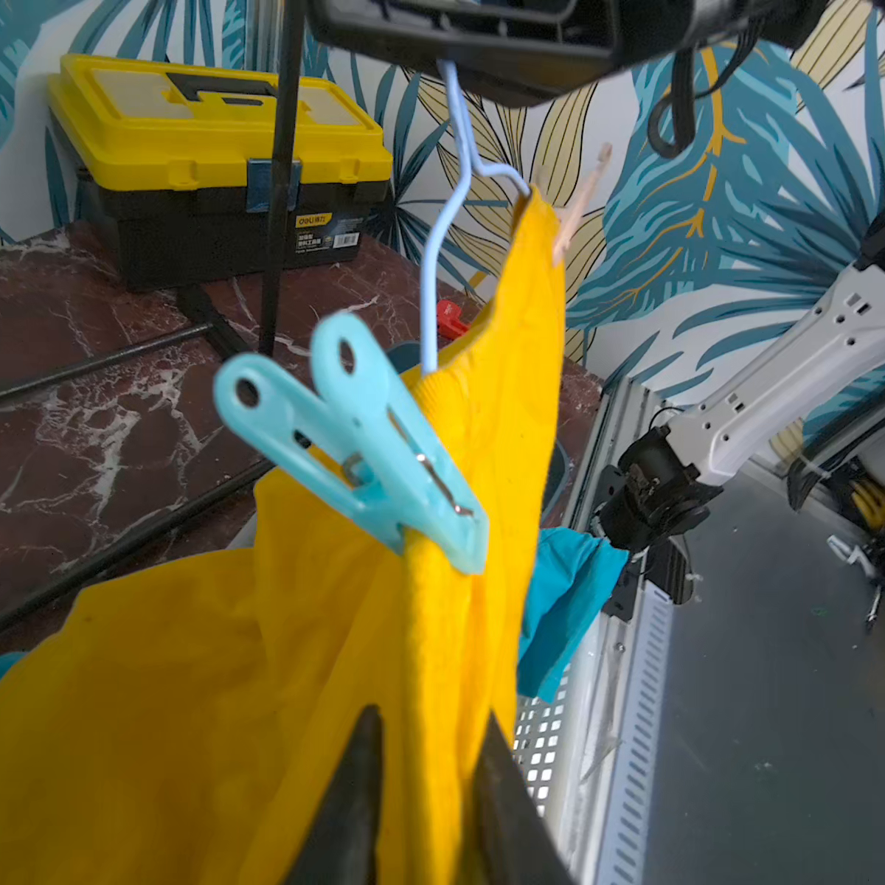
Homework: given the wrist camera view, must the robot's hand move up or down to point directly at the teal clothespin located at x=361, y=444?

up

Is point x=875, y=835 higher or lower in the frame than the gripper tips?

lower

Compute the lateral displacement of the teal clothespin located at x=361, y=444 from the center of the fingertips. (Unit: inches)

left by 0.4

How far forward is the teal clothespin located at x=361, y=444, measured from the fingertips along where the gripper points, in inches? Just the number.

0.3

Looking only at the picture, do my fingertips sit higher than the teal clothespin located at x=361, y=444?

no

